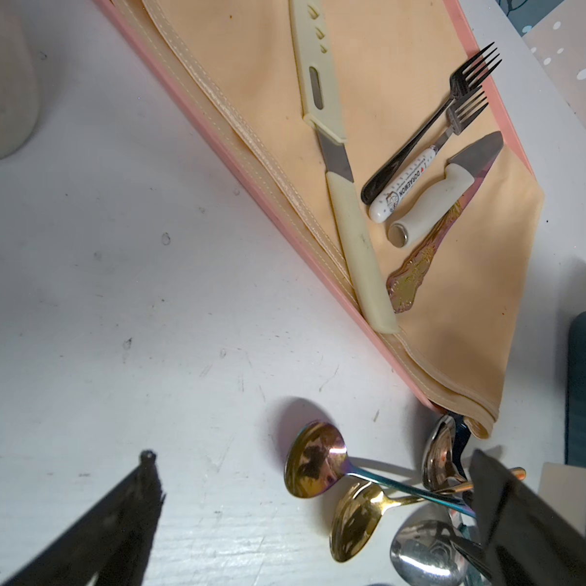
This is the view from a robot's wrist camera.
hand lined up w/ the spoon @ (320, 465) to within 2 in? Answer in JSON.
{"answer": false}
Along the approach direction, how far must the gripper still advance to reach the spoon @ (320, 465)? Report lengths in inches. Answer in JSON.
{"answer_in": 2.2}
